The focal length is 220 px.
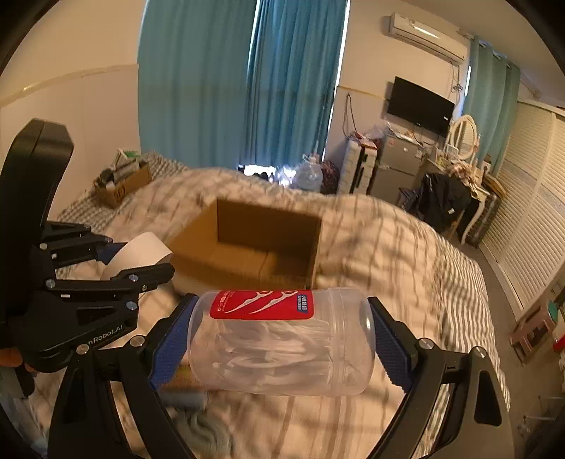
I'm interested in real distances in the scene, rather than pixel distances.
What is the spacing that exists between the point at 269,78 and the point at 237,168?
1.133 meters

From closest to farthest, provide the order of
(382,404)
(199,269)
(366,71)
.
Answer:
1. (382,404)
2. (199,269)
3. (366,71)

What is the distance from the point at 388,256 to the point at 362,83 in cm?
219.1

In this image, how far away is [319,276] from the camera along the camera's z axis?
42.6 centimetres

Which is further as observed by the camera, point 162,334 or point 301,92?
point 301,92

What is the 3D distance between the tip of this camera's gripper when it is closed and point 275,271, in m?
0.306

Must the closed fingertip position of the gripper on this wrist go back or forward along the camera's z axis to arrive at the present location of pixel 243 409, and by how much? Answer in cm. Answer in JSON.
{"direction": "forward", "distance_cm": 4.6}

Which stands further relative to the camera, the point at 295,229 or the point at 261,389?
the point at 295,229

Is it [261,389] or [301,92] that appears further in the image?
[301,92]

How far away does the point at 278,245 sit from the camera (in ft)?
1.511

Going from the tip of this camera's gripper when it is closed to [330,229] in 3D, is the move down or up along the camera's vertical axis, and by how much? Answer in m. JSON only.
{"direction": "up", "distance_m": 0.053}

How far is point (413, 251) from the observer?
0.422m

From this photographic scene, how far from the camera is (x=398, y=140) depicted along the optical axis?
1660mm

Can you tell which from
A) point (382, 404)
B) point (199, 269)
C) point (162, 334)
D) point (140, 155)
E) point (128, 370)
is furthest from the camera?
point (140, 155)

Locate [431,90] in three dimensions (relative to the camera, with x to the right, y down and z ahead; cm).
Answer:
(157.3, -155.4, 149.0)

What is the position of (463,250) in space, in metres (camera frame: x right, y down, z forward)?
(1.980, 0.150, 1.774)

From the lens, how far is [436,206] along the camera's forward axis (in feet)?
3.772

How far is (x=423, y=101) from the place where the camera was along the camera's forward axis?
1.564 metres

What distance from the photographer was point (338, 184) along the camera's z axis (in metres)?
2.080

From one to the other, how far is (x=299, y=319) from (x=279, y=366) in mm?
23

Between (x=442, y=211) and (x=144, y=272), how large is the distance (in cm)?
151.2

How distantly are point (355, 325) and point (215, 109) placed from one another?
6.415ft

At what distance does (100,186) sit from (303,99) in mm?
2151

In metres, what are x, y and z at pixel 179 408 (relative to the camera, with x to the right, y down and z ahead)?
(-0.121, 0.201, 0.173)

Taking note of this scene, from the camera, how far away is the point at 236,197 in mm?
523

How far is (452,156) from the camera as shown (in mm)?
1684

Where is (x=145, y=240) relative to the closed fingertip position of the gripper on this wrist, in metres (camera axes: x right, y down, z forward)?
(-0.119, -0.033, 0.031)
